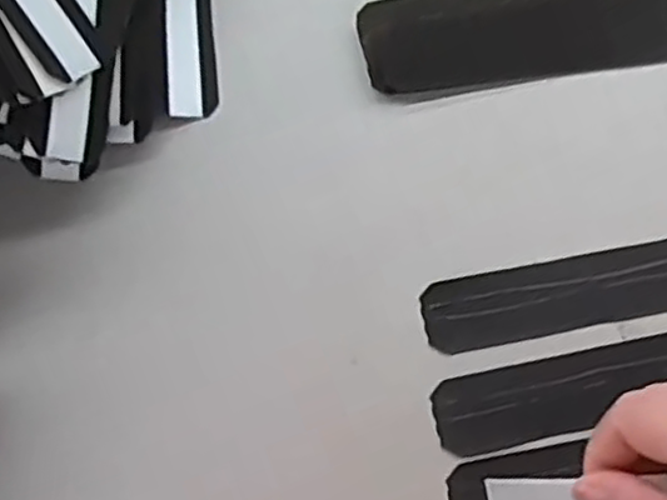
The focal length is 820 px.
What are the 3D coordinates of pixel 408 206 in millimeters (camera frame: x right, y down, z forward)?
(35, -19, 370)

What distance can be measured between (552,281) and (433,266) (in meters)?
0.053

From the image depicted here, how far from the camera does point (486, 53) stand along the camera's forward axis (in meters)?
0.390

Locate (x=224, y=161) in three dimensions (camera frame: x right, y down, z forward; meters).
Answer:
(-0.049, -0.041, 0.386)

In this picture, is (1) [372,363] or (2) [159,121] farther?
(2) [159,121]

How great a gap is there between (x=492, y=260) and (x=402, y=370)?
2.51 inches

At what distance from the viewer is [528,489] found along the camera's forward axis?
11.97 inches

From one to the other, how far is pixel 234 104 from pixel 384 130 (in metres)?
0.072

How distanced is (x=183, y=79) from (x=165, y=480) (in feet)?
0.599

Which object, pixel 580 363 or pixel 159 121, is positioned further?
pixel 159 121

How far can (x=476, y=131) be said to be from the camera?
0.379 meters

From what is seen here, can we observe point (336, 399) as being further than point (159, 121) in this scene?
No

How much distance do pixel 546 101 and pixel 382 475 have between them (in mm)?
187

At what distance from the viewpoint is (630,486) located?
0.891 ft

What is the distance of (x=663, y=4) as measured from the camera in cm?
38.6

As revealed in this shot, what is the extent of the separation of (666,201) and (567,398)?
10.4 centimetres

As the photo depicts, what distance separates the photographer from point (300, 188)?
37.8 cm

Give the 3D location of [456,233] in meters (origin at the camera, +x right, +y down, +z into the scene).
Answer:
(0.056, -0.007, 0.365)

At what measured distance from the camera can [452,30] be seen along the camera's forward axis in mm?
392

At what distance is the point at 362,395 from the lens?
0.344 meters

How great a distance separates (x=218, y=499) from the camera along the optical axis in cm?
33.6
